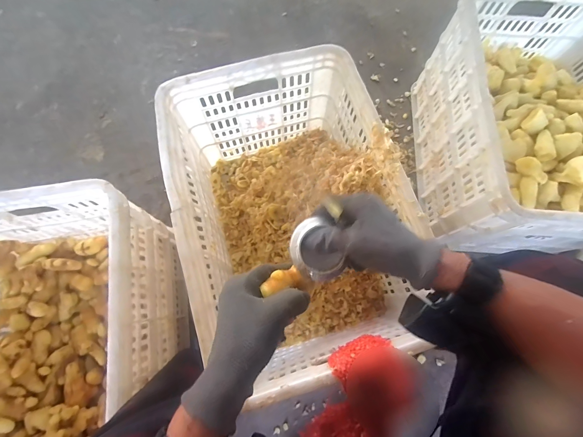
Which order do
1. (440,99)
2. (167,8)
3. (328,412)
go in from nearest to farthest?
1. (328,412)
2. (440,99)
3. (167,8)

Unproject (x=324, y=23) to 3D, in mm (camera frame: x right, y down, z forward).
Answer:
(106, -629, 889)

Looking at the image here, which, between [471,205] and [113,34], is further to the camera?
[113,34]

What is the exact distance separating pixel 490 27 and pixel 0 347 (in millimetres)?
1217

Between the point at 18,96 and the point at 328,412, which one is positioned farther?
the point at 18,96

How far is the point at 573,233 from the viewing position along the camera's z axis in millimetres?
509

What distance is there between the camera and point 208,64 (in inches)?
33.82

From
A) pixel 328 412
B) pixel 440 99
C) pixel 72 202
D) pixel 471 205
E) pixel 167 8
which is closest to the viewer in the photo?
pixel 328 412

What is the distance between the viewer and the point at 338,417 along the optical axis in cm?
36.0

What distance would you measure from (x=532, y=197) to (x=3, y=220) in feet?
3.167

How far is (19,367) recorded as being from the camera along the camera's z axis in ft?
1.671

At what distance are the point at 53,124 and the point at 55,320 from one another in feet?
1.824

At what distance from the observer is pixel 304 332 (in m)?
0.603

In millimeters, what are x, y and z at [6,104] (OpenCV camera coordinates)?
(-833, -333, 804)

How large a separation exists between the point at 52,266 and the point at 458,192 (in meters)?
0.842

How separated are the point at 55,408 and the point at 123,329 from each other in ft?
1.004

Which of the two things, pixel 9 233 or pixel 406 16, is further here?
pixel 406 16

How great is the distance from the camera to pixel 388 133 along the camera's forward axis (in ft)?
1.462

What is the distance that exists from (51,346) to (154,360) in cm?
28.6

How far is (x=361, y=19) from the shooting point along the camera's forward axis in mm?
906

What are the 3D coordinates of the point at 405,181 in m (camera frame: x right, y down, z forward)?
(0.176, -0.057, 0.426)

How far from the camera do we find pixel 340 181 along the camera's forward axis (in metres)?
0.480

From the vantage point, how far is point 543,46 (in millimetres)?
683
